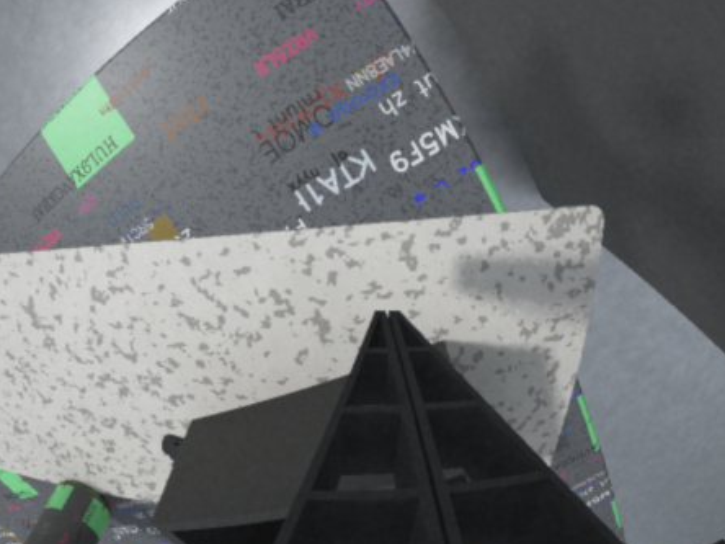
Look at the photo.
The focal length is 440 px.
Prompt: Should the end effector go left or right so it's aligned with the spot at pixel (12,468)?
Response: left

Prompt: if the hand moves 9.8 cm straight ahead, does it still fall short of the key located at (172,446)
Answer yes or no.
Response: no

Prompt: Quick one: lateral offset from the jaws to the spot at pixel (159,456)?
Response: left by 14 cm

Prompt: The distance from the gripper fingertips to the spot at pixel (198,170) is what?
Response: 11 cm

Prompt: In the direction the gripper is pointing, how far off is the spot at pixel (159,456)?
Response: 6 cm

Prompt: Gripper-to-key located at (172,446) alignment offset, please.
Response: left by 12 cm / down by 14 cm

